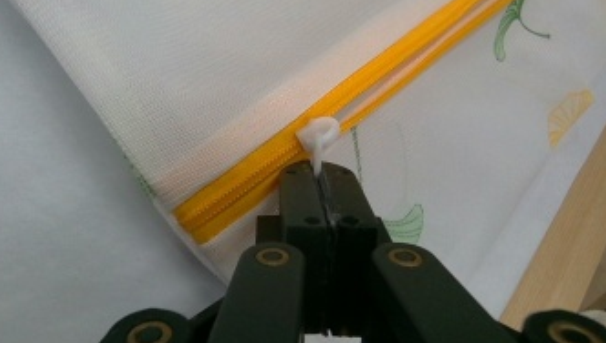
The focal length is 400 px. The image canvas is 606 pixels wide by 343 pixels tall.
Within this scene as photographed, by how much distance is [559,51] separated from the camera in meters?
0.239

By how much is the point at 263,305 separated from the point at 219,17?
3.51 inches

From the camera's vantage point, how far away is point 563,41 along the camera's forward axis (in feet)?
0.798

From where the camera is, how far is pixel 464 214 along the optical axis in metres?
0.181

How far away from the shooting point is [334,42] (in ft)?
0.479

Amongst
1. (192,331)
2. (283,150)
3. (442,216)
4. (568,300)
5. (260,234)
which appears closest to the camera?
(192,331)

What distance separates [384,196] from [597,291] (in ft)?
0.764

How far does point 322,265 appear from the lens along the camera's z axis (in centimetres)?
8.2

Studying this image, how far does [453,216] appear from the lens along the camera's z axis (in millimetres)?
177

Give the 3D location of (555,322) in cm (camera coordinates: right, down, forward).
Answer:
(3.9, 2.3, 6.2)

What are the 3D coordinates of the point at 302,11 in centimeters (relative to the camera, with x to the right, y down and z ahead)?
(-0.1, -5.5, 13.9)

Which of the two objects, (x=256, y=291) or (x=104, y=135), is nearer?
(x=256, y=291)

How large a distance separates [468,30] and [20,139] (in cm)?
18.7

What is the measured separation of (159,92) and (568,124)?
23.3 centimetres

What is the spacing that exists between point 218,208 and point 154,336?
4.6 cm

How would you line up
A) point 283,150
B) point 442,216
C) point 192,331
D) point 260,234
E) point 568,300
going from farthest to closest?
point 568,300, point 442,216, point 283,150, point 260,234, point 192,331

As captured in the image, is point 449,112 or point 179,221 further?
point 449,112

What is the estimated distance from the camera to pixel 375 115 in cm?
16.0

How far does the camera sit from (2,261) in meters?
0.095

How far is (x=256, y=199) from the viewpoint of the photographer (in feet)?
0.368

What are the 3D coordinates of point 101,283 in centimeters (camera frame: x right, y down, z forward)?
(-5.7, 3.2, 10.6)

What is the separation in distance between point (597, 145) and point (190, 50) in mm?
289

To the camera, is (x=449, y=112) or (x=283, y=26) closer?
(x=283, y=26)
